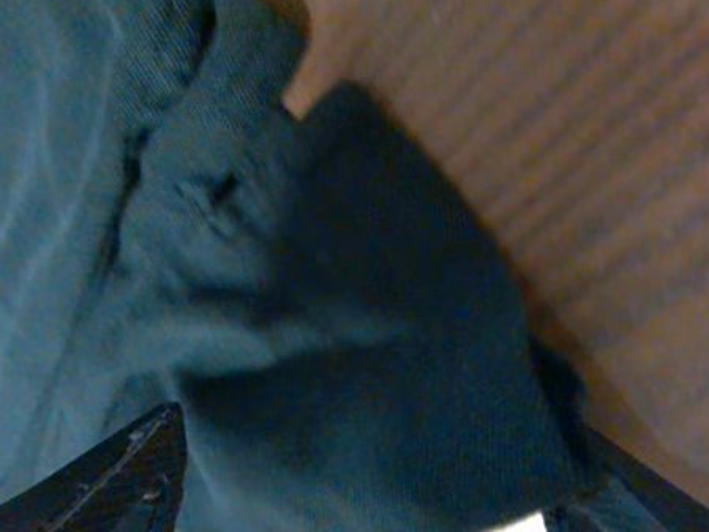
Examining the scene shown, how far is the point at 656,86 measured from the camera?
0.073 m

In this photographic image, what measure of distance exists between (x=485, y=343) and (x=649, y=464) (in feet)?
0.110

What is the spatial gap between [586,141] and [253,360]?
3.36 inches

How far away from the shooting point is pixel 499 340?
92 millimetres

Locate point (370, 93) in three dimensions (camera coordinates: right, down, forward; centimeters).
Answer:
(0.3, -3.3, 9.8)

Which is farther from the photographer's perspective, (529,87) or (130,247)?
(130,247)

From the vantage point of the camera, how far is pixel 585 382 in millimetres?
89

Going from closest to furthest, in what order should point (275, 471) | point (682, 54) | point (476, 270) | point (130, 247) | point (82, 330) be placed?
point (682, 54) → point (476, 270) → point (275, 471) → point (130, 247) → point (82, 330)

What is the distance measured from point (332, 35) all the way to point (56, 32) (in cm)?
9.0

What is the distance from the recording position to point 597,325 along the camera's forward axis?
0.085 metres

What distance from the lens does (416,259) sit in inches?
3.87

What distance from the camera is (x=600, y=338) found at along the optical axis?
8.6 centimetres

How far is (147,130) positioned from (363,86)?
6.3 cm

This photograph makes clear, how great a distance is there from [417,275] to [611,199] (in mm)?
36

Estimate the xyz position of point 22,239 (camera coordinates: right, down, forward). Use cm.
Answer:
(-11.2, -0.9, 17.3)

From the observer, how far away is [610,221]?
0.080m

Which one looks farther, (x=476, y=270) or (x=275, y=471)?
(x=275, y=471)

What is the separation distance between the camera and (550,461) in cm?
8.7

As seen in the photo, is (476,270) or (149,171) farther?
(149,171)

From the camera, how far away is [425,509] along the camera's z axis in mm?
99

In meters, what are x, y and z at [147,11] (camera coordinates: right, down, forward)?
(-0.047, -0.058, 0.117)

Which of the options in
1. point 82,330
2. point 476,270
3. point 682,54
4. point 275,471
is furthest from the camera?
point 82,330

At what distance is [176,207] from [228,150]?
2.3cm
